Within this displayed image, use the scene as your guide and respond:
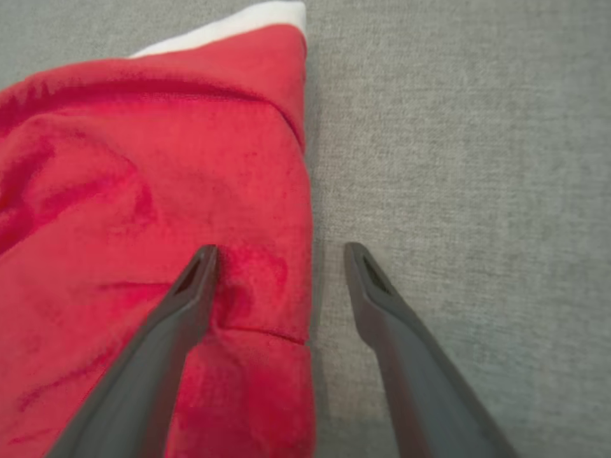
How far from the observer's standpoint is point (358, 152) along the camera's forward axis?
4.49 inches

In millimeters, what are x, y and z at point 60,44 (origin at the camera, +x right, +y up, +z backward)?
(-145, 111, -167)

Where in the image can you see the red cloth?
(84, 191)

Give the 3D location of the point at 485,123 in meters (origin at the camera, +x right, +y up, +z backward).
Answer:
(0.058, 0.035, -0.109)

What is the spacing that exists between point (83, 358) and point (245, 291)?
6.1 centimetres

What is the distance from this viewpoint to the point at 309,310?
96 millimetres

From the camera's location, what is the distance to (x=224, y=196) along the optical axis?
0.098m

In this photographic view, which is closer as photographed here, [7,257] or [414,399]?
[414,399]

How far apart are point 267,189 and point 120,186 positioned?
60mm

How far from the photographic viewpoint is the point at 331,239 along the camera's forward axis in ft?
0.357

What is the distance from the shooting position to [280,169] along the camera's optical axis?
9.6 centimetres

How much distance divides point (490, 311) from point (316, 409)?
6.0 centimetres

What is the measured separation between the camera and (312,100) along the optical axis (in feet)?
0.402

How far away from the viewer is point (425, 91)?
0.379 feet

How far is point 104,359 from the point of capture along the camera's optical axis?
0.325 feet

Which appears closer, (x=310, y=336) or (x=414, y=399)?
(x=414, y=399)

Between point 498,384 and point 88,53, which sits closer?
point 498,384

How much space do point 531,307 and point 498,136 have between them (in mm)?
53
